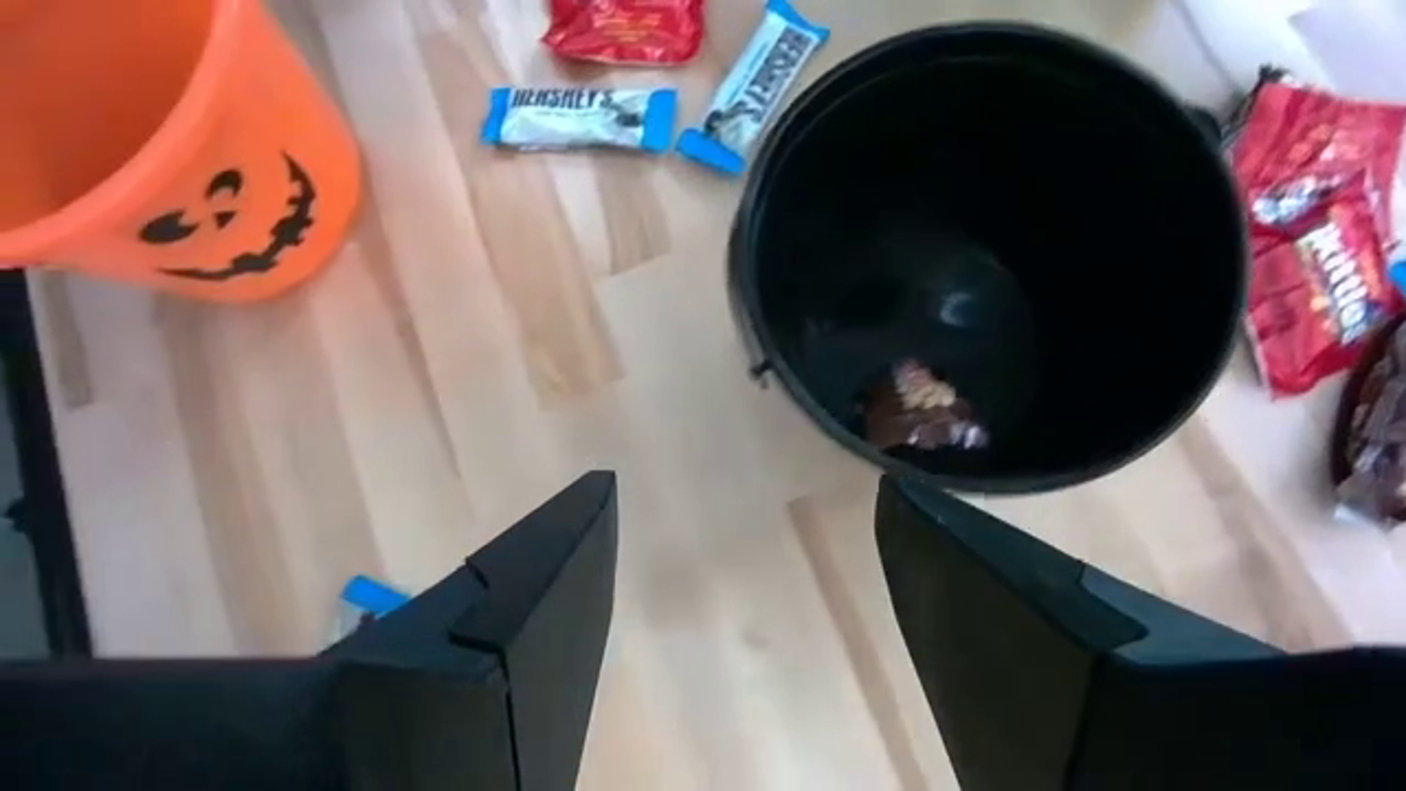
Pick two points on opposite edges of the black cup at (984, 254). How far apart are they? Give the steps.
Physical span ≈ 14.3 cm
Edges: (746, 190), (1238, 324)
Apparent span = √((1238 − 746)² + (324 − 190)²) = 510 px
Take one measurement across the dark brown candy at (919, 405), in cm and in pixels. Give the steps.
Physical span ≈ 3.6 cm
Edges: (864, 405), (969, 405)
Apparent span = 969 − 864 = 105 px
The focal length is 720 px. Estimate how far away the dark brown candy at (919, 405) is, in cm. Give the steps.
Distance from the camera = focal length × physical span / apparent span = 720 × 3.6 / 105 = 24.7 cm
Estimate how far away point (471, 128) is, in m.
0.362
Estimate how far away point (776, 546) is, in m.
0.309
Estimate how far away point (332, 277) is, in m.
0.352
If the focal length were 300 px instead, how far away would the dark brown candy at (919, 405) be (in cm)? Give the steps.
Distance from the camera = focal length × physical span / apparent span = 300 × 3.6 / 105 = 10.3 cm
